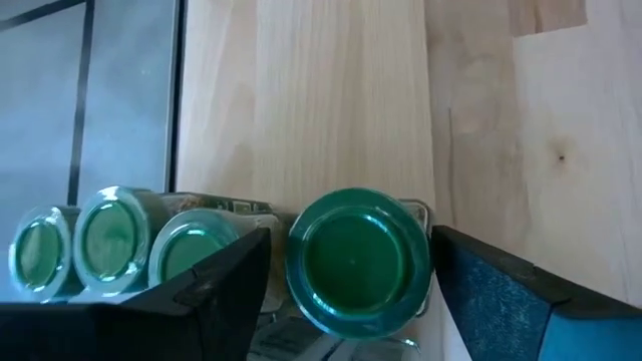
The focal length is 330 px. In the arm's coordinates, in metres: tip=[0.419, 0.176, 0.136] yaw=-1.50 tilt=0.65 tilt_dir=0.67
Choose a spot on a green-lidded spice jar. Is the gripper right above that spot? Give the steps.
Green-lidded spice jar: pixel (358, 255)
Going straight down, the gripper lands at: (353, 239)
Error right in the picture ≈ 0.006 m
Error up in the picture ≈ -0.004 m
Picture right, in the arm's axes = (cos(yaw), sin(yaw)) = (cos(-1.50), sin(-1.50)) = (0.071, -0.997)
Picture up, in the arm's axes = (-sin(yaw), cos(yaw)) = (0.997, 0.071)
Move = error right × picture right + error up × picture up = 0.006 × (0.071, -0.997) + (-0.004) × (0.997, 0.071) = (-0.004, -0.006) m
Target = tip + move = (0.419, 0.176) + (-0.004, -0.006) = (0.415, 0.170) m
Distance to move = √((-0.004)² + (-0.006)²) = 0.007 m
Lined up (within 0.02 m)? 0.007 < 0.02, so yes
